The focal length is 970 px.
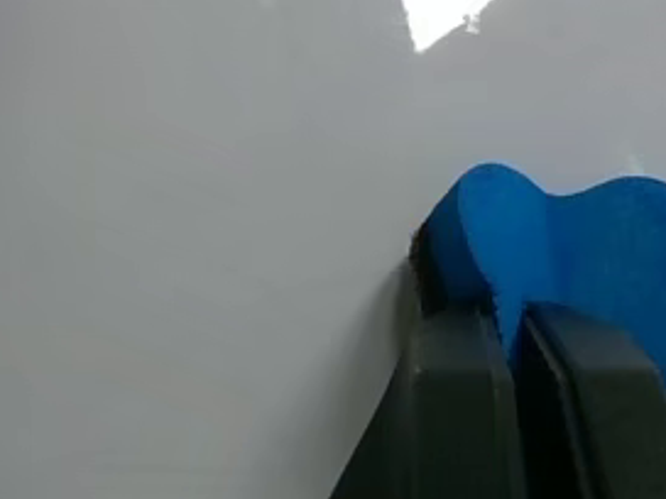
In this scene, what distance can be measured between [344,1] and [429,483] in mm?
75

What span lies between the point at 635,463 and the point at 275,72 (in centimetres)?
7.0

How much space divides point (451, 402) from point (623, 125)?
0.067 metres

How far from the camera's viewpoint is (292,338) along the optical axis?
0.110 m

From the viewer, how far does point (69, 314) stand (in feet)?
0.350

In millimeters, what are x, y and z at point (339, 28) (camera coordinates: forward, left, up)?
(122, -1, 28)

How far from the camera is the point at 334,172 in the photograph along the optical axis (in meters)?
0.116

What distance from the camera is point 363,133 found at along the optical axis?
119 millimetres

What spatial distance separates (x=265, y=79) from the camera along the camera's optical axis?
11.8cm

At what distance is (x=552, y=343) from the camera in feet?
0.258

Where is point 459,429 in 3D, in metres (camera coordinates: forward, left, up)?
(0.069, -0.009, -0.013)

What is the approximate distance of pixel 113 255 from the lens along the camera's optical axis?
0.109 meters

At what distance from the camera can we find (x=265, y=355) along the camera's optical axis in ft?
0.356

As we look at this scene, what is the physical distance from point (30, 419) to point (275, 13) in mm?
56

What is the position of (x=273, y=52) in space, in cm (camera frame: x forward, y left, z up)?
(12.0, 0.7, 2.4)

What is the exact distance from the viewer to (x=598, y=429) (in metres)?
0.069
